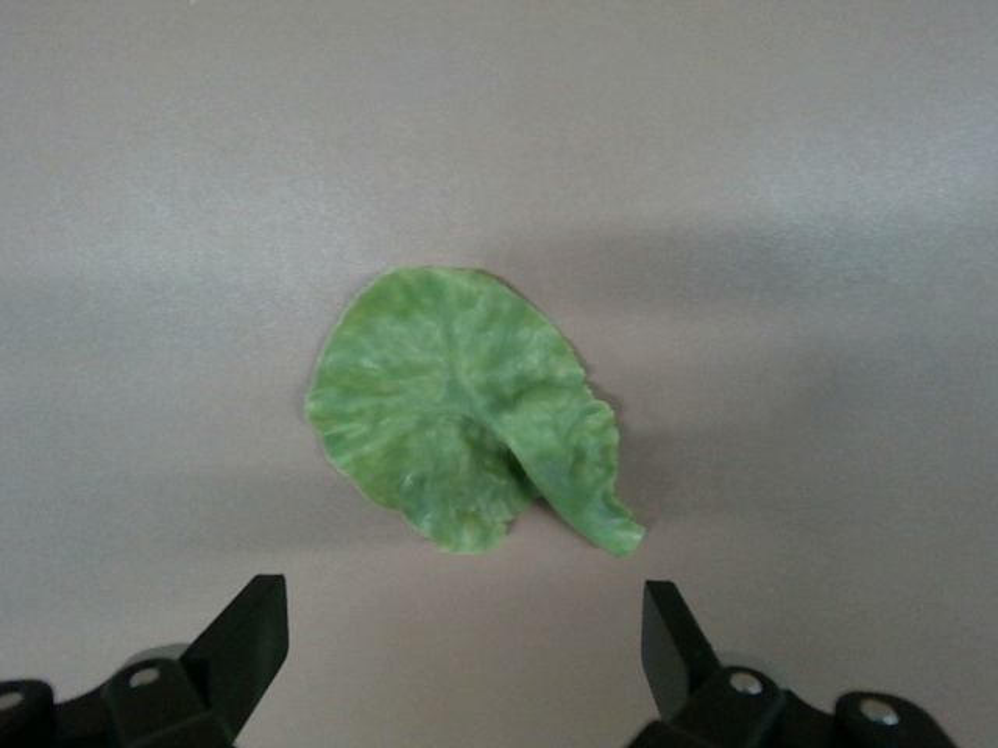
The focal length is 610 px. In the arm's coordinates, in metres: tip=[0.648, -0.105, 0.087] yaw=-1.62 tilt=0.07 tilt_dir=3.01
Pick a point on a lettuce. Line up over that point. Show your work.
Lettuce: at (452, 413)
Going straight down, the gripper lands at: (480, 496)
Error right in the picture ~ -0.010 m
Error up in the picture ~ 0.036 m
Picture right, in the arm's axes = (cos(yaw), sin(yaw)) = (cos(-1.62), sin(-1.62)) = (-0.049, -0.999)
Picture up, in the arm's axes = (-sin(yaw), cos(yaw)) = (0.999, -0.049)
Move = error right * picture right + error up * picture up = -0.010 * (-0.049, -0.999) + 0.036 * (0.999, -0.049) = (0.036, 0.008) m
Goal = tip + move = (0.648, -0.105) + (0.036, 0.008) = (0.684, -0.097) m
Length of the move = sqrt(0.036**2 + 0.008**2) = 0.037 m
Lined up before moving (within 0.02 m)? 0.037 >= 0.02, so no
